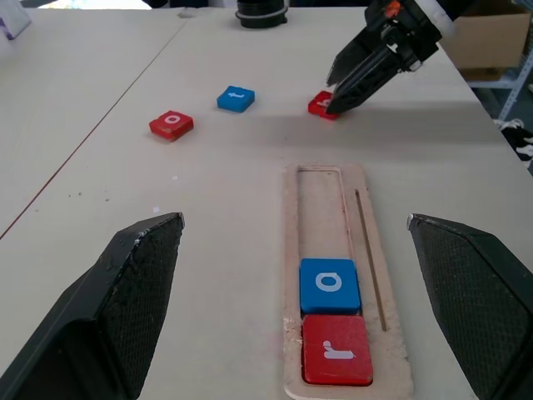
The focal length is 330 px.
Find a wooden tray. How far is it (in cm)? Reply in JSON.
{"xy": [330, 222], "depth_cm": 21.9}
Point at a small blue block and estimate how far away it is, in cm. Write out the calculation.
Location: (328, 279)
Edges: (300, 286), (357, 286)
Size in pixels = 357 - 300 = 57 px
Real size ≈ 3.1 cm
Distance = focal length * real size / size in pixels = 330 * 3.1 / 57 = 17.9 cm
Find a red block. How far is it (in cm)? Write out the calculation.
Location: (336, 342)
Edges: (337, 315), (337, 384)
Size in pixels = 384 - 315 = 69 px
Real size ≈ 3.2 cm
Distance = focal length * real size / size in pixels = 330 * 3.2 / 69 = 15.3 cm
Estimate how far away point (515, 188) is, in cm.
24.6
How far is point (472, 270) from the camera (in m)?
0.072
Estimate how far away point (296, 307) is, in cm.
17.7
